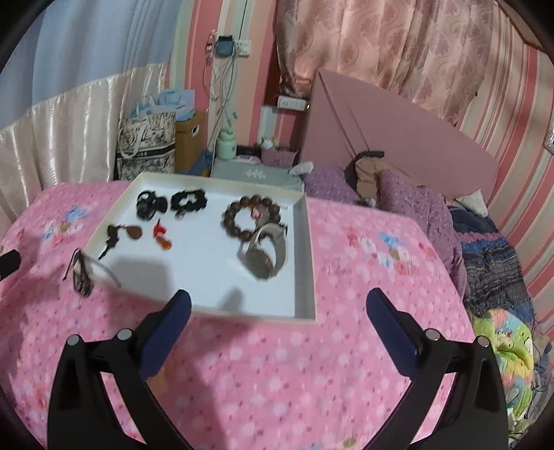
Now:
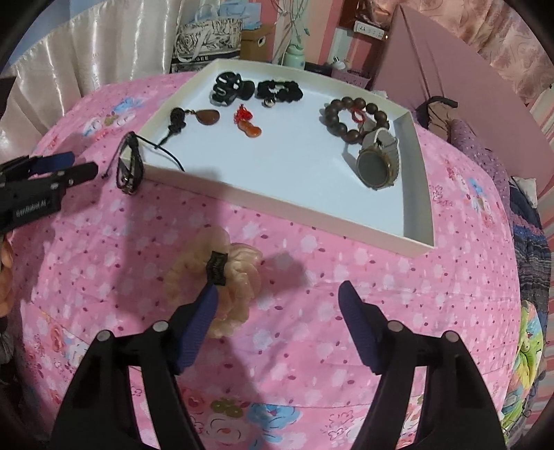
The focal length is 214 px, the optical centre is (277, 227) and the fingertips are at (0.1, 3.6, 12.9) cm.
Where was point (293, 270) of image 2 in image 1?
[198, 353]
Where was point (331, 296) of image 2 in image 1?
[229, 370]
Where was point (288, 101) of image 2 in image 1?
[196, 209]
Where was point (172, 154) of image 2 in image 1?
[108, 269]
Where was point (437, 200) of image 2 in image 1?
[334, 272]
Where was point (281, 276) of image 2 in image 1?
[189, 358]
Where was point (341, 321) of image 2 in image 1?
[241, 387]
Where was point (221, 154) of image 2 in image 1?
[143, 267]
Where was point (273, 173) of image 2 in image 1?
[180, 280]
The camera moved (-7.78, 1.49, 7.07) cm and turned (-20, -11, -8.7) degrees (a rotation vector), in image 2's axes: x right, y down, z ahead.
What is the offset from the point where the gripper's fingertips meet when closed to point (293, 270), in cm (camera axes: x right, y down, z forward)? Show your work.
Match in image 1: (198, 353)
Lens distortion: too large to triangulate
Depth ~ 18.7 cm
Right of the camera = (x - centre x) * depth / focal length = (293 - 277) * 18.7 / 214 = 1.4 cm
Down from the camera = (y - centre y) * depth / focal length = (270 - 227) * 18.7 / 214 = 3.8 cm
Offset = (right, down, depth) - fingertips = (1.4, 3.8, 18.7) - (0.1, 3.6, 12.9) = (1.3, 0.2, 5.8) cm
Between the fingers? no
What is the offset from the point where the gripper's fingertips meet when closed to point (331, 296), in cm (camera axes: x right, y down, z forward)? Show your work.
Match in image 1: (229, 370)
Lens distortion: too large to triangulate
Depth ~ 18.1 cm
Right of the camera ~ 4.8 cm
Down from the camera ~ 6.3 cm
Offset = (right, down, depth) - fingertips = (4.8, 6.3, 18.1) - (0.1, 3.6, 12.9) = (4.7, 2.7, 5.2) cm
Between the fingers? no
